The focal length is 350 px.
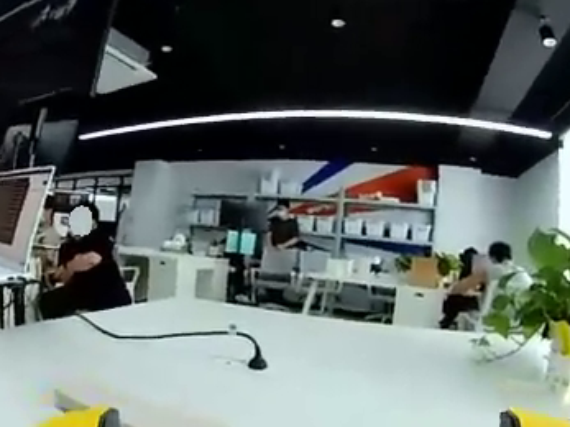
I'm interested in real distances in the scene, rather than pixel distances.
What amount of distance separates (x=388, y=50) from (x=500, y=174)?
126.02 inches

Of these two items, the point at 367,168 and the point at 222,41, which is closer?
the point at 222,41

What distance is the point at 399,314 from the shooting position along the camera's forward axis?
8.973ft

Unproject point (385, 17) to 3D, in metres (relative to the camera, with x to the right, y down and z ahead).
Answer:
(0.781, -1.657, 2.456)

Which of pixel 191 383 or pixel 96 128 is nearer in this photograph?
pixel 191 383

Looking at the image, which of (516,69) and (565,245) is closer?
(565,245)

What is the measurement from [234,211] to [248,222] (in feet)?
0.789

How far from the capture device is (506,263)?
7.642 ft

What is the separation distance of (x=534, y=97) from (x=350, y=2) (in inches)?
89.15

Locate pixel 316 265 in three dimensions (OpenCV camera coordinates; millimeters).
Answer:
(439, 730, 4843)

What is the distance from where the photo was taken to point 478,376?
56.5 centimetres

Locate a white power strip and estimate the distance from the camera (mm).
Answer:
(143, 424), 297 mm

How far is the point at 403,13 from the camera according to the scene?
2.370 m

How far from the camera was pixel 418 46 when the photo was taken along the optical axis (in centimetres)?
276.9

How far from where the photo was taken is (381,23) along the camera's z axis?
8.405 ft

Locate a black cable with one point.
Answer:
(168, 334)

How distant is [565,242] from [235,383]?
0.750m

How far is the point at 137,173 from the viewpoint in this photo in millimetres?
5472

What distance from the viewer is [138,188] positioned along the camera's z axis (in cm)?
543.1
